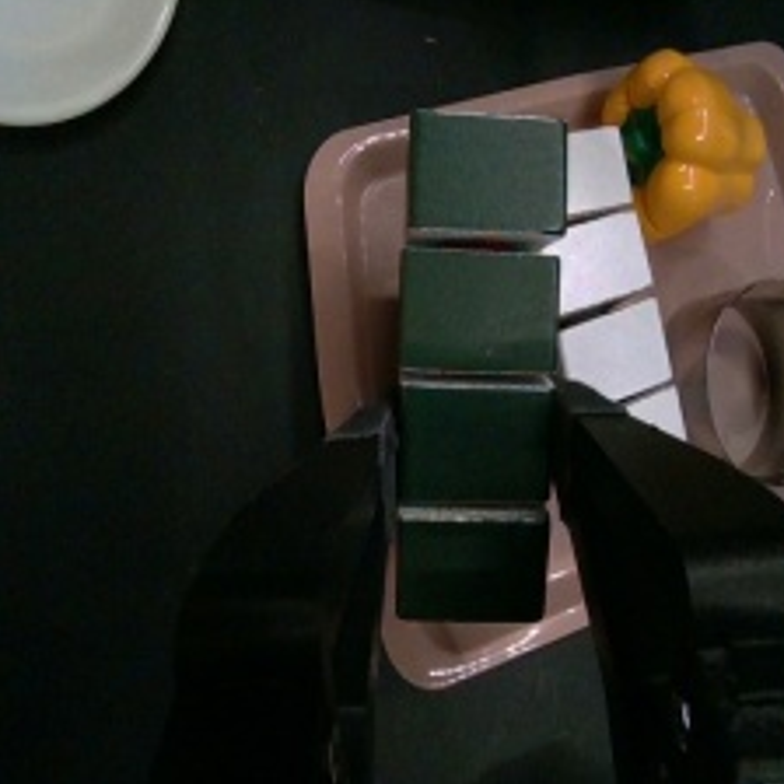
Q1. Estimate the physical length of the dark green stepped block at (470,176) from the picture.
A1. About 33 mm

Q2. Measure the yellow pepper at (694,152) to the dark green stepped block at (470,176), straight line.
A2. About 86 mm

